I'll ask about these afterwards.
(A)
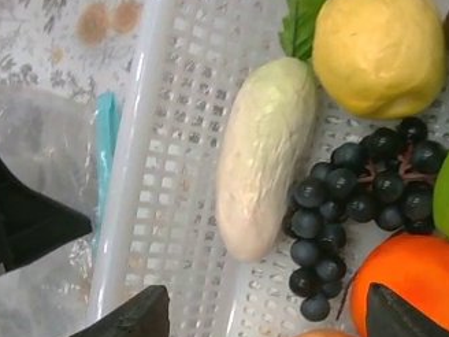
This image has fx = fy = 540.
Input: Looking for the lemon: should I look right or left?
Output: right
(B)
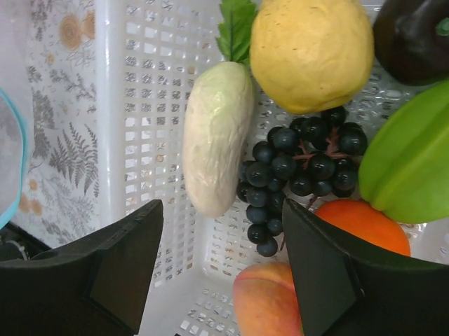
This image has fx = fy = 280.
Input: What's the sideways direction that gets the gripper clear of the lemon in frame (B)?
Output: left
